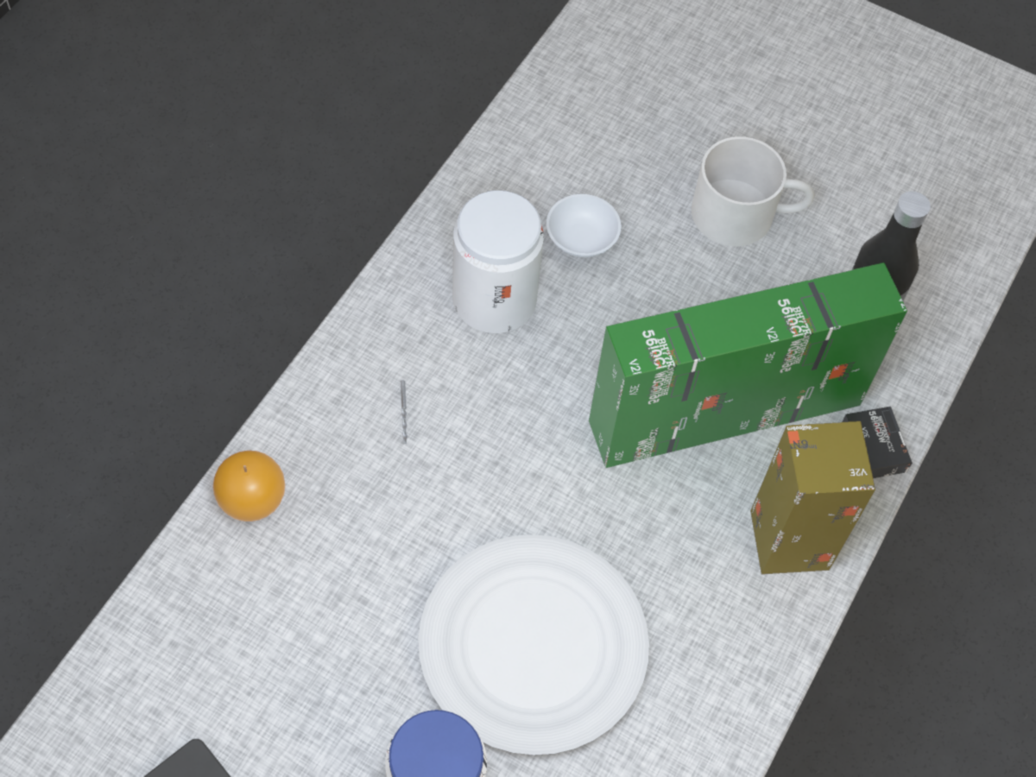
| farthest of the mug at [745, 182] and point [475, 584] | mug at [745, 182] |
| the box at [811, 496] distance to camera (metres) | 1.36 |
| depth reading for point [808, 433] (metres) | 1.38 |
